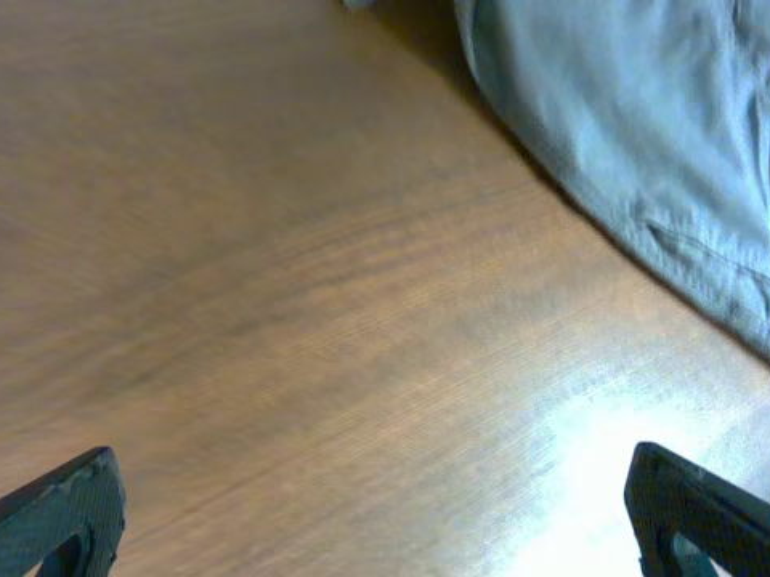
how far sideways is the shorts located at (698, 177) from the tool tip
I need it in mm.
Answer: Right: 238 millimeters.
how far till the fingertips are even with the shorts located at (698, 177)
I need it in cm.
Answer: About 31.5 centimeters.
